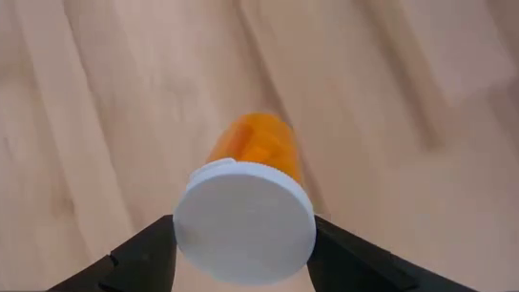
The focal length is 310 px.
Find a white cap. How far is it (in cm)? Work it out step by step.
Location: (245, 228)
Edges: (174, 210), (315, 235)
Span in pixels = sqrt((315 - 174)**2 + (235 - 210)**2) = 143 px
Actual span ~ 4.3 cm
Distance = focal length * actual span / span in pixels = 310 * 4.3 / 143 = 9.3 cm
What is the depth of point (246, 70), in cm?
22.7
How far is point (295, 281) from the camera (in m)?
0.21
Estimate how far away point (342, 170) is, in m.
0.21
